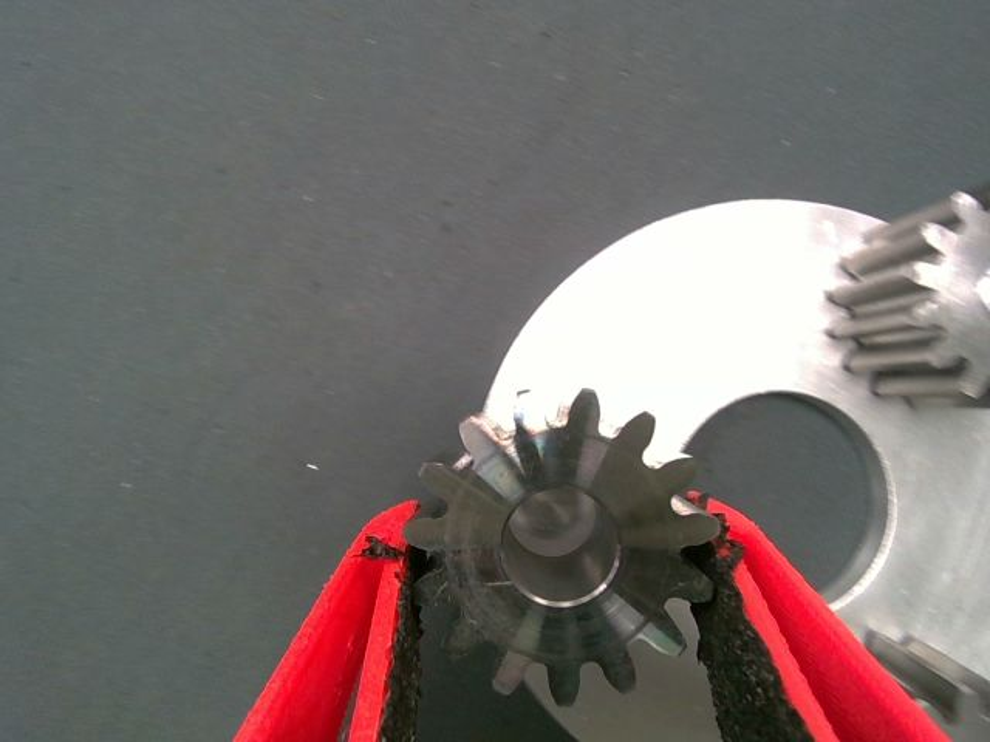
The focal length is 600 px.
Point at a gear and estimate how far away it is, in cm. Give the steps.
Position in the image: (528, 588)
Edge pixels: (517, 424), (630, 686)
Span in pixels = sqrt((630 - 517)^2 + (686 - 424)^2) = 285 px
Real span ≈ 3.9 cm
Distance = focal length * real span / span in pixels = 600 * 3.9 / 285 = 8.2 cm
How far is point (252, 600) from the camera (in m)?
0.135
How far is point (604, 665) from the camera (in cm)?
7.8
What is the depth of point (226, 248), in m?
0.136
